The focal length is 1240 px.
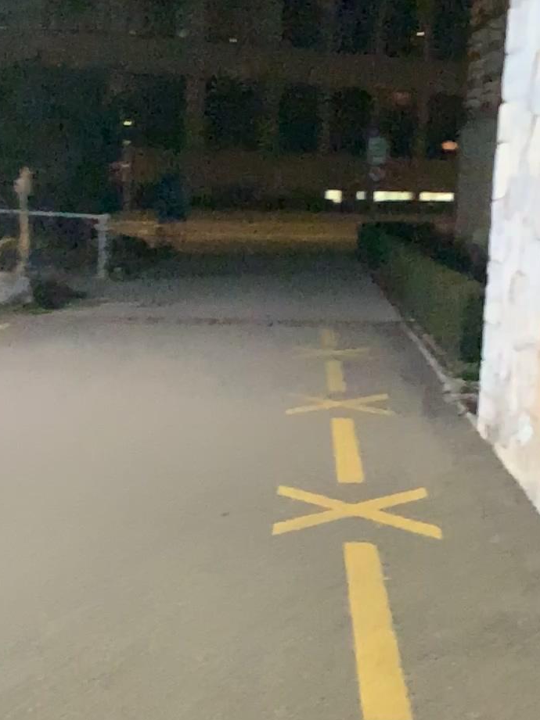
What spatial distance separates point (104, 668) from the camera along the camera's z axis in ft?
13.2

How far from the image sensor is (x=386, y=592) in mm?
4775

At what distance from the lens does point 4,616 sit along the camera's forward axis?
4.50m

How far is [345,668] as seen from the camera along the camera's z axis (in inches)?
160

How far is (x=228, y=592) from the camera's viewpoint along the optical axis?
15.7ft
